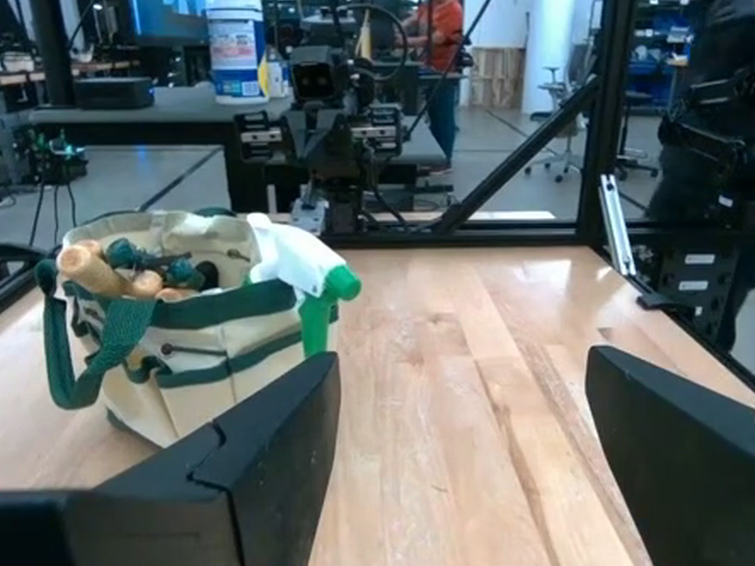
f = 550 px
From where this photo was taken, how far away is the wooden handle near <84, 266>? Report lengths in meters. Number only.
0.296
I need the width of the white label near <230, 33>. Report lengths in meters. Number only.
0.082
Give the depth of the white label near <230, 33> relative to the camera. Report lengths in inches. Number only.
41.4
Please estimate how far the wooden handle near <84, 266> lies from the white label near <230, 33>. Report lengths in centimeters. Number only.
89.6
